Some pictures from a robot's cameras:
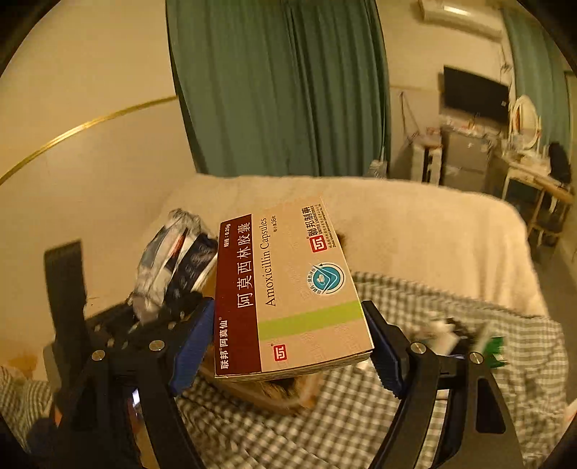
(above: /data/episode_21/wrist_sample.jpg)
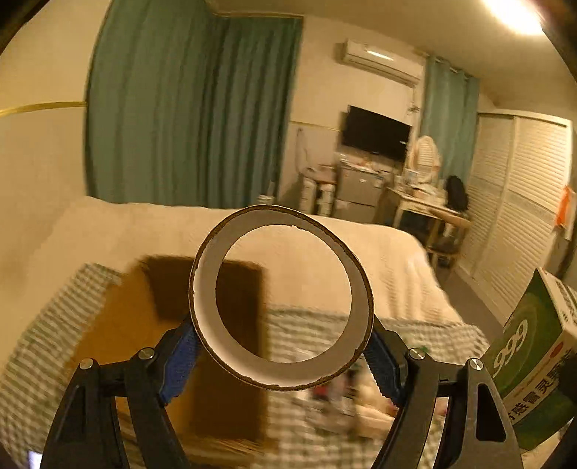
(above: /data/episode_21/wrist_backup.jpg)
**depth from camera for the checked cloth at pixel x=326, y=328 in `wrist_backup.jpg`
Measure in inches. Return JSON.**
{"value_in": 17.2}

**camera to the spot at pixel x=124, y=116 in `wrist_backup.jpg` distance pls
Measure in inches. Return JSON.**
{"value_in": 36.7}

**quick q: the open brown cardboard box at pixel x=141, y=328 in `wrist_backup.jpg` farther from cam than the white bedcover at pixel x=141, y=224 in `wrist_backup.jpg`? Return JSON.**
{"value": false}

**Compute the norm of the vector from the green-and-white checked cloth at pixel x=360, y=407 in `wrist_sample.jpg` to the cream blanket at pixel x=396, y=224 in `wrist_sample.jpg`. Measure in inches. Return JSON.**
{"value_in": 16.2}

